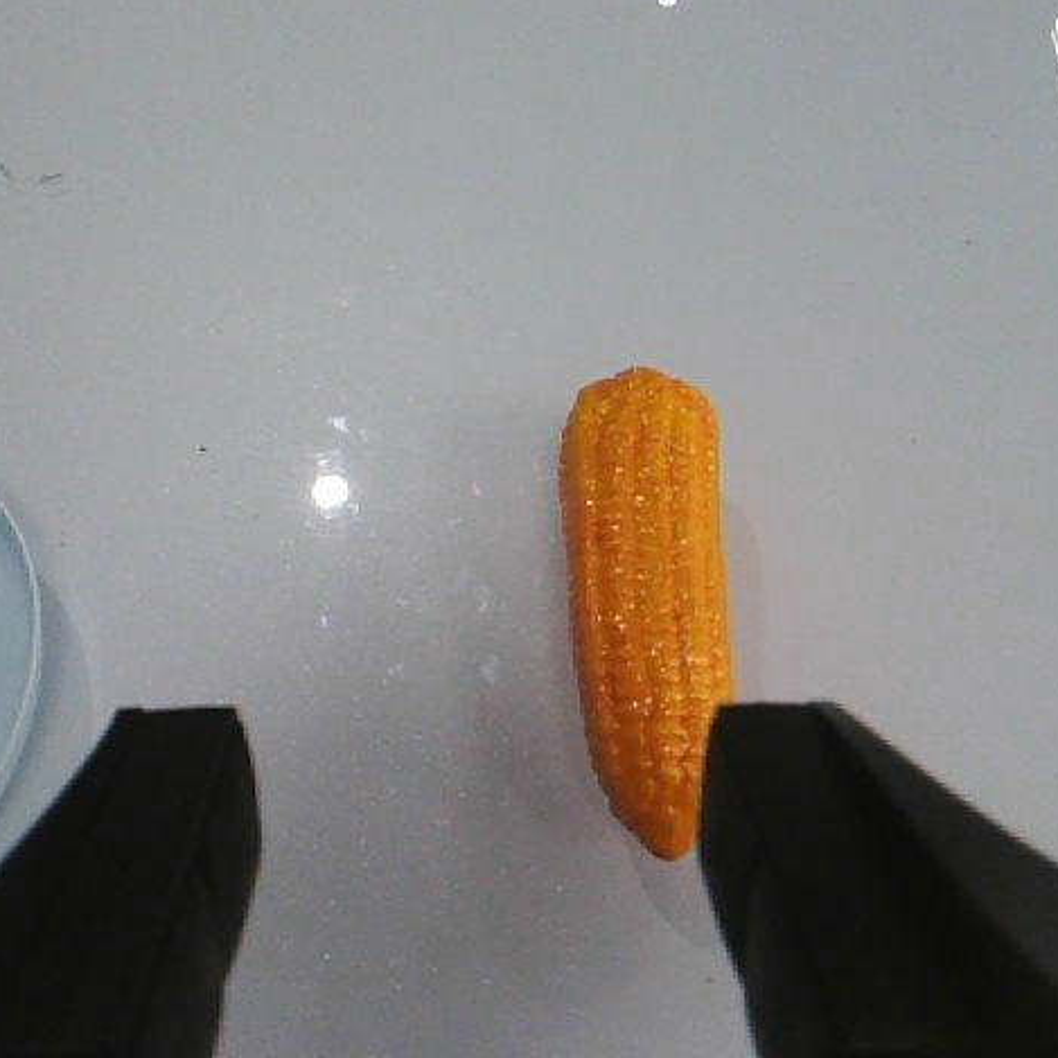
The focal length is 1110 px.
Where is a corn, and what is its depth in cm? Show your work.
Location: (641, 436)
Edges: (634, 368), (662, 855)
Span in the image = √((662 − 634)² + (855 − 368)²) = 488 px
Real span ≈ 13.4 cm
Depth = focal length × real span ÷ span in the image = 1110 × 13.4 ÷ 488 = 30.5 cm
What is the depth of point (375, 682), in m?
0.329
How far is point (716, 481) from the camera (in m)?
0.311
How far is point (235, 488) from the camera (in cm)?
36.8
